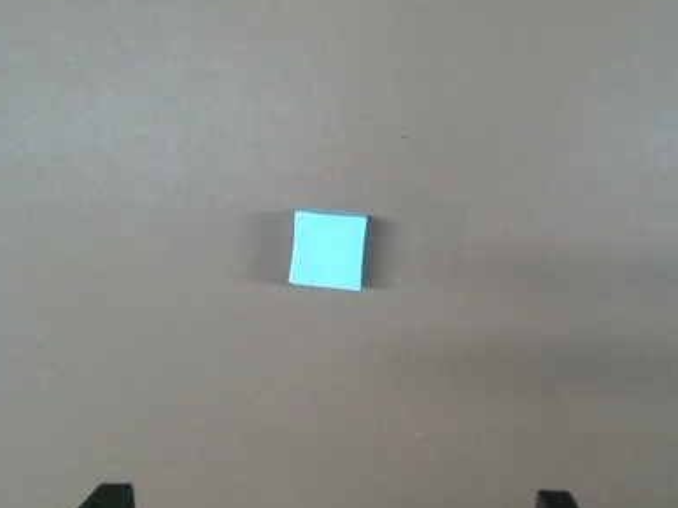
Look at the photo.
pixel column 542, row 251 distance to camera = 23.8in.
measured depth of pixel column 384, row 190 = 23.9in.
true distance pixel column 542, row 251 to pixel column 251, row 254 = 10.3in.
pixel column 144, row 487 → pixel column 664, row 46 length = 24.4in.
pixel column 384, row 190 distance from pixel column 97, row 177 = 10.0in.
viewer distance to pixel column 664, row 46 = 23.2in.
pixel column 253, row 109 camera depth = 23.8in.
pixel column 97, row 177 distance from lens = 24.1in.
